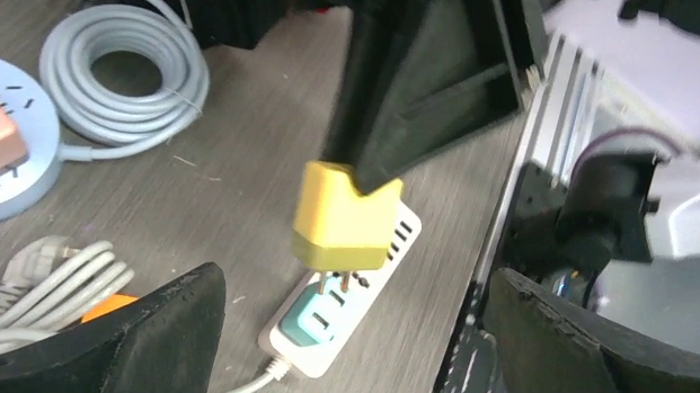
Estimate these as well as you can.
<question>If you spun the picture half a turn, which of the yellow plug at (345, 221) or the white socket strip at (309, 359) would sit lower in the frame?</question>
<answer>the yellow plug</answer>
<question>If both were identical tools, which would look larger to this wrist camera, the white socket strip or the yellow plug?</question>
<answer>the yellow plug</answer>
<question>If this were one lens of a stereo pair, which would show the larger disparity between left and right images: the white socket strip or the yellow plug?</question>
<answer>the yellow plug</answer>
